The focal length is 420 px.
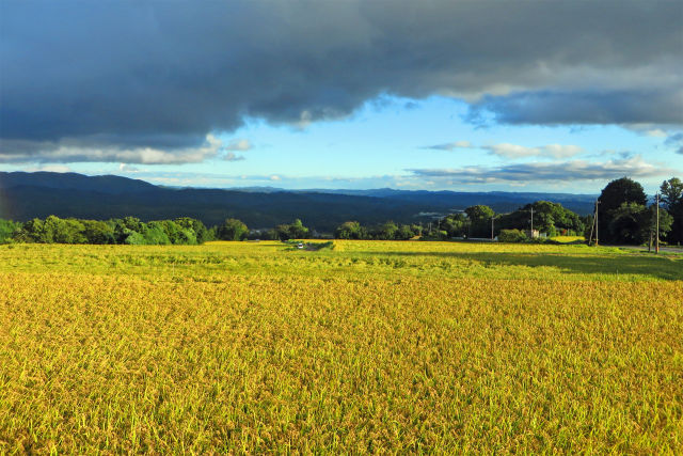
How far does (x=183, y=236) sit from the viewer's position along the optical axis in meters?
72.8

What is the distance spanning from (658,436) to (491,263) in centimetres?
2952

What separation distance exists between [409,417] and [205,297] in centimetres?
1230

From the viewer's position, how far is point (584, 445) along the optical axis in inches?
231

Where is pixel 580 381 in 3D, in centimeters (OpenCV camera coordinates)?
(459, 296, 812)

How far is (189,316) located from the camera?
13680mm

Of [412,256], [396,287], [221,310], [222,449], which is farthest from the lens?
[412,256]

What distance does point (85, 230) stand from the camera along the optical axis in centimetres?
6581

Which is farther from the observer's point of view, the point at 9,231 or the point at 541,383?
the point at 9,231

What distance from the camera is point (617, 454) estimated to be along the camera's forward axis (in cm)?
572

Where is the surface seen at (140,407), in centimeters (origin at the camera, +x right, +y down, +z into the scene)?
(-326, 290, 683)

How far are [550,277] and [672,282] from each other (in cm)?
618

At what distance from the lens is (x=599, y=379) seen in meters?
8.29

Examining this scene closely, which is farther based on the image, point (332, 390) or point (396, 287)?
point (396, 287)

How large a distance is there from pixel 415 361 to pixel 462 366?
3.27 feet

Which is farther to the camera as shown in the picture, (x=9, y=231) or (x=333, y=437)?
(x=9, y=231)

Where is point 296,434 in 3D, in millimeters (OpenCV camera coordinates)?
(-635, 2883, 5906)

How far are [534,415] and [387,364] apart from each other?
308 centimetres

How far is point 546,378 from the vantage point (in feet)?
26.8

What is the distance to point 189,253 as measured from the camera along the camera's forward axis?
41812 mm

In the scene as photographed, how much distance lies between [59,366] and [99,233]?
6469cm

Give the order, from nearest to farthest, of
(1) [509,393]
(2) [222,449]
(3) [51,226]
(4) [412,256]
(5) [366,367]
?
(2) [222,449]
(1) [509,393]
(5) [366,367]
(4) [412,256]
(3) [51,226]

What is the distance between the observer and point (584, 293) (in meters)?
19.1
